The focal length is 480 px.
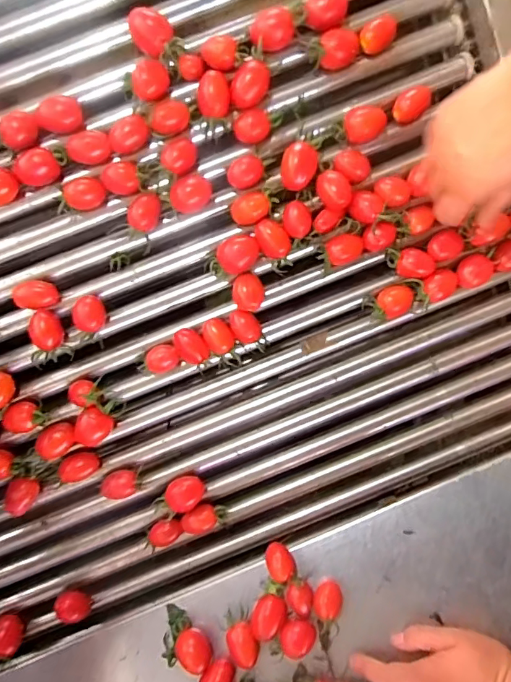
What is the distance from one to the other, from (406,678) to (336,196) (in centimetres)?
40.3

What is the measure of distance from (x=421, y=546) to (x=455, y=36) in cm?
46.1

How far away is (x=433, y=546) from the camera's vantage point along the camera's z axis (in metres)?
0.444

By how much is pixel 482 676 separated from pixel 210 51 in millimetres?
548

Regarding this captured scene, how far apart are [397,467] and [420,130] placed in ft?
1.062

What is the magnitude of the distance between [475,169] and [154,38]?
26.8 cm

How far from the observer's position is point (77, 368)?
1.437ft

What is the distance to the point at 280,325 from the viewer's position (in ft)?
1.479

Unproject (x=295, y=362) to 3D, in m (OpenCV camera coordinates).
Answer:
(0.038, 0.021, 0.459)

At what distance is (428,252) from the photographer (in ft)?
1.421

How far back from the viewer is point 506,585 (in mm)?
427

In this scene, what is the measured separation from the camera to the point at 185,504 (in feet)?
1.456

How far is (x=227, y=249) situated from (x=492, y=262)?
0.242m

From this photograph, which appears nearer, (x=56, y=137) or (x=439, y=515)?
(x=56, y=137)

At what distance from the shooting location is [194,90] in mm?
407

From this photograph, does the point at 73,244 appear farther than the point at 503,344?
No

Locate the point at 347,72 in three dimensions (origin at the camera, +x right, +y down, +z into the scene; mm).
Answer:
(80, -232, 413)

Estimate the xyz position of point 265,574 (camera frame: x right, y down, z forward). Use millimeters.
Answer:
(9, 216, 443)

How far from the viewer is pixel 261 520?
47.7cm

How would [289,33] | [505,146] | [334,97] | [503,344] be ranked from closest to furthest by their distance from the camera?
[505,146]
[289,33]
[334,97]
[503,344]

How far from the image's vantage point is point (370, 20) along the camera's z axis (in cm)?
40.9

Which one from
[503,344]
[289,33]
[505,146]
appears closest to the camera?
[505,146]
